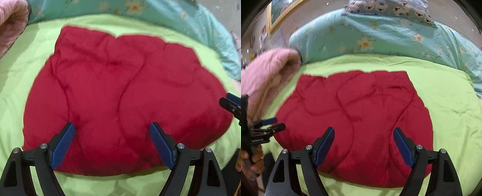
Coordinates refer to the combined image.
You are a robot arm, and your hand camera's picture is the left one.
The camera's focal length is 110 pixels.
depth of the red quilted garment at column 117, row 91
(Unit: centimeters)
~14.1 cm.

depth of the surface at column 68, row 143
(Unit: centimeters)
~9.0 cm.

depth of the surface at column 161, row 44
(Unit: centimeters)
~26.0 cm.

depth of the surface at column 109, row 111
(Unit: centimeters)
~12.9 cm.

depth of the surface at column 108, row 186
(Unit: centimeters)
~14.4 cm.

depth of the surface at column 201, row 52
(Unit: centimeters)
~52.8 cm.

